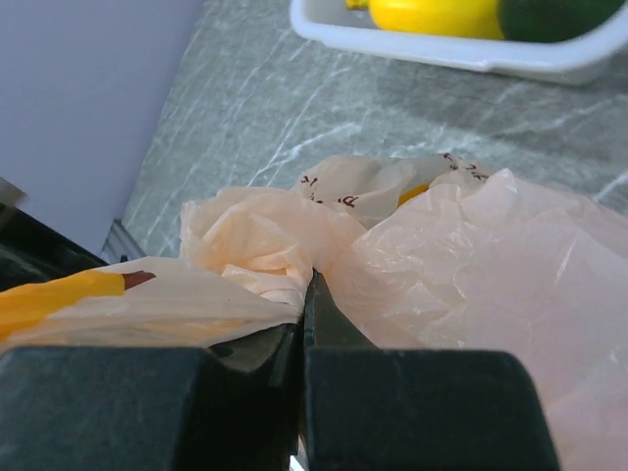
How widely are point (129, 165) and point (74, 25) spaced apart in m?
0.237

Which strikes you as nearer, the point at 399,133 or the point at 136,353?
the point at 136,353

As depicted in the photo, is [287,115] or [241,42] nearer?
[287,115]

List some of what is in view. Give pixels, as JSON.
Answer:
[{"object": "bag", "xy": [471, 265]}]

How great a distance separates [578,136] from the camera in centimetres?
26.8

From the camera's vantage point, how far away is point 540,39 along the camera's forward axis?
0.208 metres

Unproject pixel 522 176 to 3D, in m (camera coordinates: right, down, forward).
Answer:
(0.150, -0.043, 0.287)

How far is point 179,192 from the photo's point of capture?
618 mm

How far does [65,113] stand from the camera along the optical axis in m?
0.633

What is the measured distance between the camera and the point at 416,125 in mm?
355

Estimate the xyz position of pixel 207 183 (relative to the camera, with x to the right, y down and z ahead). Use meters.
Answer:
(-0.167, -0.073, 0.566)

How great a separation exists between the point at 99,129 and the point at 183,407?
0.770 m

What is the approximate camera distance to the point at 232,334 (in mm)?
88

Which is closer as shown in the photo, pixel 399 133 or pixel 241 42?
pixel 399 133

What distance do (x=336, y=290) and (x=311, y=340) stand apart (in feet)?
0.206

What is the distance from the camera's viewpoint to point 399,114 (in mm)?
368

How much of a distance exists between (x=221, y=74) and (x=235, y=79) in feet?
0.149

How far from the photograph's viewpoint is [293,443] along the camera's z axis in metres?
0.080
